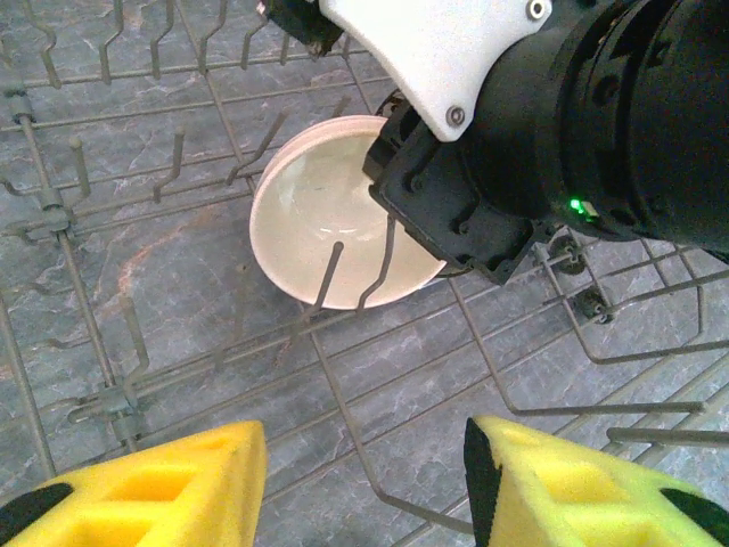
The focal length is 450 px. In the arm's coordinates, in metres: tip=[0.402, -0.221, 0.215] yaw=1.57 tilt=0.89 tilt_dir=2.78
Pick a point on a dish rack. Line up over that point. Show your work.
Dish rack: pixel (604, 341)
Going straight down, the gripper lands at: (238, 444)
Gap right in the picture ≈ 0.309 m
Gap up in the picture ≈ 0.082 m
Picture right, in the arm's axes = (cos(yaw), sin(yaw)) = (cos(1.57), sin(1.57)) = (0.001, 1.000)
Picture up, in the arm's axes = (-sin(yaw), cos(yaw)) = (-1.000, 0.001)
Move = gap right × picture right + gap up × picture up = 0.309 × (0.001, 1.000) + 0.082 × (-1.000, 0.001) = (-0.082, 0.309) m
New position = tip + move = (0.402, -0.221) + (-0.082, 0.309) = (0.320, 0.088) m
Distance to move = √((-0.082)² + 0.309²) = 0.320 m
Lined up before the move (within 0.02 m)? 0.320 ≥ 0.02, so no
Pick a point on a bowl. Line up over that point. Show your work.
Bowl: pixel (312, 202)
Going straight down, the gripper lands at: (238, 444)
Gap right in the picture ≈ 0.017 m
Gap up in the picture ≈ 0.120 m
Picture right, in the arm's axes = (cos(yaw), sin(yaw)) = (cos(1.57), sin(1.57)) = (0.001, 1.000)
Picture up, in the arm's axes = (-sin(yaw), cos(yaw)) = (-1.000, 0.001)
Move = gap right × picture right + gap up × picture up = 0.017 × (0.001, 1.000) + 0.120 × (-1.000, 0.001) = (-0.120, 0.017) m
New position = tip + move = (0.402, -0.221) + (-0.120, 0.017) = (0.282, -0.204) m
Distance to move = √((-0.120)² + 0.017²) = 0.121 m
Lined up before the move (within 0.02 m)? 0.121 ≥ 0.02, so no
